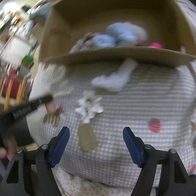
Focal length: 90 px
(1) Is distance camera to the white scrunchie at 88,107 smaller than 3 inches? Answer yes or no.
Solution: no
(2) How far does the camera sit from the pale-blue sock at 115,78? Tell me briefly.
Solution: About 5.4 inches.
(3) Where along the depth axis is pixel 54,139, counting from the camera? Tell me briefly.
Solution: I'd estimate 3.1 inches.
